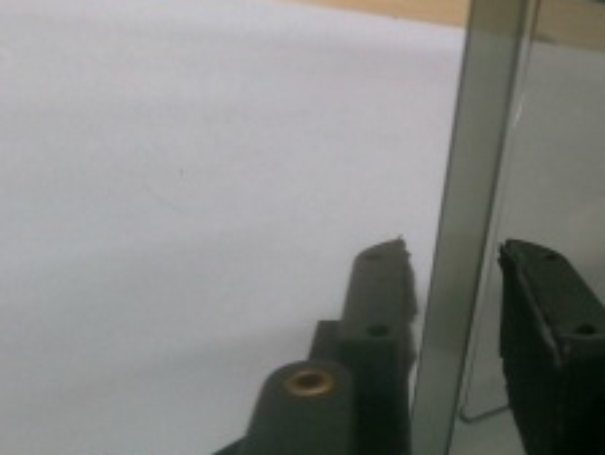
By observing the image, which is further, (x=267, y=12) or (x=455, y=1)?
(x=455, y=1)

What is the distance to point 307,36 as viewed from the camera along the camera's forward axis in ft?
0.86

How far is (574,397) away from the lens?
0.230 feet

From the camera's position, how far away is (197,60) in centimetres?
22.7

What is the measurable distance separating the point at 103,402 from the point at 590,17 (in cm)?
14.0

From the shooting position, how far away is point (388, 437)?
76mm

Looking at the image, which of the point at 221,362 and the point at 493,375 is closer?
the point at 493,375

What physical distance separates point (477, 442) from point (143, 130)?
141 mm

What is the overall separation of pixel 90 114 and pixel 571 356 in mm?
168

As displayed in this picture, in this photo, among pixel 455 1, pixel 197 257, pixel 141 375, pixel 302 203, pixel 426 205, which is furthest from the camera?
pixel 455 1

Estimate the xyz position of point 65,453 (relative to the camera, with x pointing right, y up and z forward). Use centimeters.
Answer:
(-5.1, -5.0, 13.5)

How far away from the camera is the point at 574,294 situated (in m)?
0.08

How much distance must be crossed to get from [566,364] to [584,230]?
95mm

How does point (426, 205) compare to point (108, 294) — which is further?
point (426, 205)

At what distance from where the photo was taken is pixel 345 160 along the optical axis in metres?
0.22

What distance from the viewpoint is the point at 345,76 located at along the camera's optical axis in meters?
0.25

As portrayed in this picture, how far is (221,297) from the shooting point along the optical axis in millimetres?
170

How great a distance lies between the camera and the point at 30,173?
176 mm

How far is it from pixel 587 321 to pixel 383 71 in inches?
8.28

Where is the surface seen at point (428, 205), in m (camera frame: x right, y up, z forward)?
(0.049, 0.008, 0.223)

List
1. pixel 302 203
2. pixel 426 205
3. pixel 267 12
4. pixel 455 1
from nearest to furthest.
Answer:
pixel 302 203
pixel 426 205
pixel 267 12
pixel 455 1

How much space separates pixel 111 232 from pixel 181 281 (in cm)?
2.3

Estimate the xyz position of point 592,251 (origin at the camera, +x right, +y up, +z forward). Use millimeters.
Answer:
(83, -7, 156)
